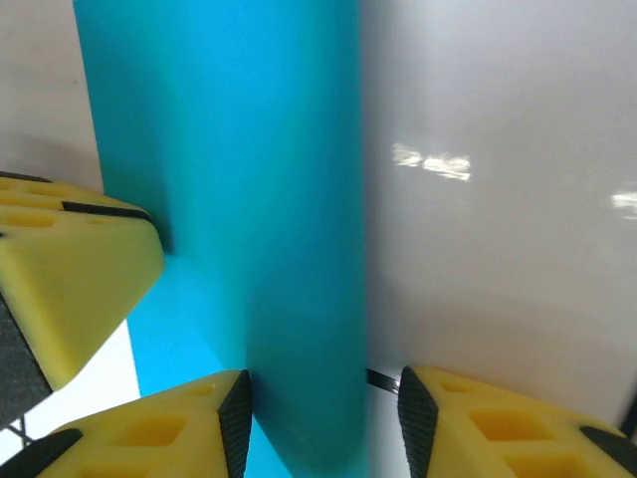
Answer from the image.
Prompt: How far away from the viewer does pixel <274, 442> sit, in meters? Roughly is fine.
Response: About 0.11 meters from the camera.

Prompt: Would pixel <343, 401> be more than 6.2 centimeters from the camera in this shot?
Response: yes

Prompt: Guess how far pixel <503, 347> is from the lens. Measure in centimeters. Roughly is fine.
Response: Looks like 8 centimeters.

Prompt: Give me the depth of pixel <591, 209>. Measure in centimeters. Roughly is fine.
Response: About 7 centimeters.

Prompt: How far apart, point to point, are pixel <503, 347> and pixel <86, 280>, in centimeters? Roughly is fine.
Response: The distance is about 9 centimeters.

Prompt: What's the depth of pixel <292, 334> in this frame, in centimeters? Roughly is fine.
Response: Roughly 9 centimeters.

